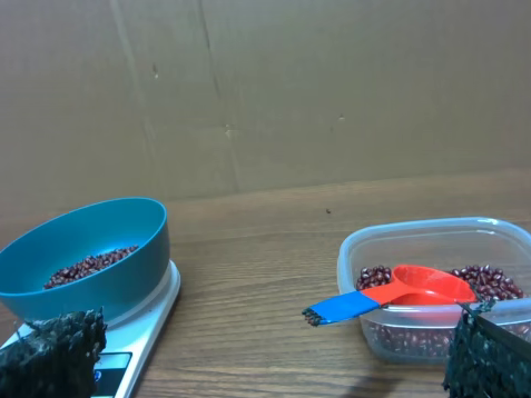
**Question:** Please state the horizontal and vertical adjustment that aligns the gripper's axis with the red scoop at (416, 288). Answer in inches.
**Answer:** 4.2 inches to the right, then 4.3 inches down.

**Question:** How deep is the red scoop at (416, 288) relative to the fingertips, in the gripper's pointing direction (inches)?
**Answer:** 6.1 inches.

